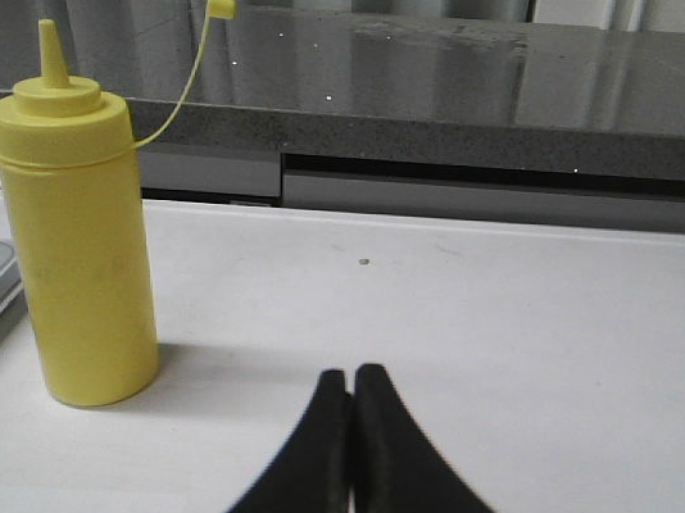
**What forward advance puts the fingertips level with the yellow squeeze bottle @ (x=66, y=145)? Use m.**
about 0.181 meters

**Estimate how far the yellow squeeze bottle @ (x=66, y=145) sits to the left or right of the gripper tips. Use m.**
0.131 meters left

